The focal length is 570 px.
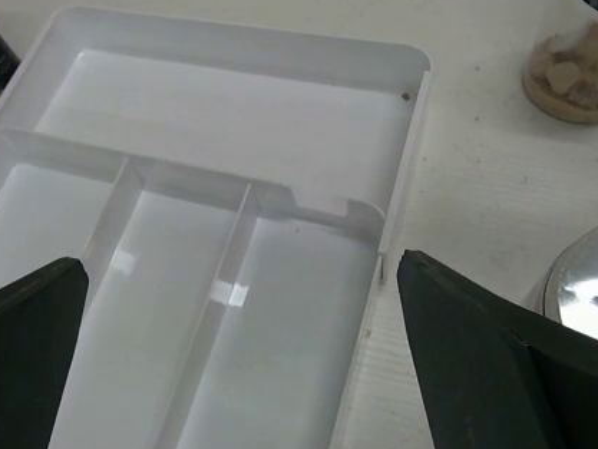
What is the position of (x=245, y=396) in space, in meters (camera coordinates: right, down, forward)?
(-0.028, 0.090, 0.298)

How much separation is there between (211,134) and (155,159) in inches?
2.24

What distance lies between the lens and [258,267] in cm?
32.8

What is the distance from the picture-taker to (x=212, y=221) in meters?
0.343

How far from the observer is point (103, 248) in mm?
337

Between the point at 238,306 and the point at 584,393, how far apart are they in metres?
0.263

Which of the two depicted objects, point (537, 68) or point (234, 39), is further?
point (234, 39)

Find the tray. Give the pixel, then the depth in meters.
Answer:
(228, 39), 0.375 meters

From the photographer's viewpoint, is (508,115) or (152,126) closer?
(508,115)

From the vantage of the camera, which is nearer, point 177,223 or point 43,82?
point 177,223

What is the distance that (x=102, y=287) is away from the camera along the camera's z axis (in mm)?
333

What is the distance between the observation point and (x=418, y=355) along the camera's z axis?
0.444ft

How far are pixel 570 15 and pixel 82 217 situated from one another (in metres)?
0.304

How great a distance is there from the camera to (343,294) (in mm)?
315

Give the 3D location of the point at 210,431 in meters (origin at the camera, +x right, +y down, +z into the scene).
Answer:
(-0.046, 0.106, 0.293)

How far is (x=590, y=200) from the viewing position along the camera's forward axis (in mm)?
328

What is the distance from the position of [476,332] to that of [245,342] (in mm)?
225

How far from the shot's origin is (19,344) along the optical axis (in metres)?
0.108
